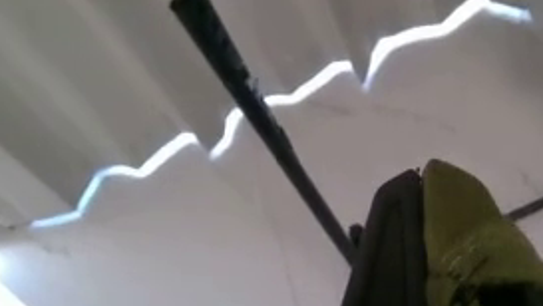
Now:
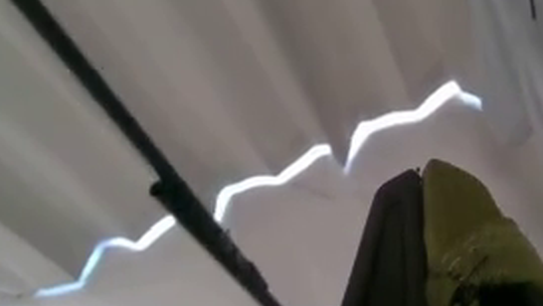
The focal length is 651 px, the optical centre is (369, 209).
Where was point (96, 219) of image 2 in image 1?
[97, 143]
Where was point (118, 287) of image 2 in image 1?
[121, 215]
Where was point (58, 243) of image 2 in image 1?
[56, 168]
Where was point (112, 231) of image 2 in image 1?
[113, 157]
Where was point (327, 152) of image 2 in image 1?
[346, 67]
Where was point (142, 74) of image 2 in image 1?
out of view
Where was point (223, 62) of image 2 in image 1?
out of view
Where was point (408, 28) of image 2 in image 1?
out of view
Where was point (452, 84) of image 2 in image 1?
out of view
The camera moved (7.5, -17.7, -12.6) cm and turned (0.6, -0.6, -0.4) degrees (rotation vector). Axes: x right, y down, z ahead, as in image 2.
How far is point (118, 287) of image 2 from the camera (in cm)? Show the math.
Same point in image 1: (121, 215)
Lens distortion: small
With the camera's turn undone = (121, 215) rotated by (-0.6, 0.6, 0.4) degrees = (129, 220)
Disparity in y = 220 - 287 = -67 px
Pixels from centre = 220 - 209 = 11 px
Depth = (focal length · move down - pixels from centre · move ahead) / disparity = (651 · (-17.7) - 11 · (-12.6)) / (-67) = (-11522.7 - (-138.6)) / (-67) = -11384.1 / (-67) = 169.9 cm
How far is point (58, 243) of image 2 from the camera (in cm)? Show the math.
Same point in image 1: (56, 168)
Lens distortion: small
With the camera's turn undone = (56, 168) rotated by (-0.6, 0.6, 0.4) degrees = (65, 173)
Disparity in y = 173 - 243 = -70 px
Pixels from centre = 173 - 209 = -36 px
Depth = (focal length · move down - pixels from centre · move ahead) / disparity = (651 · (-17.7) - (-36) · (-12.6)) / (-70) = (-11522.7 - 453.6) / (-70) = -11976.3 / (-70) = 171.1 cm
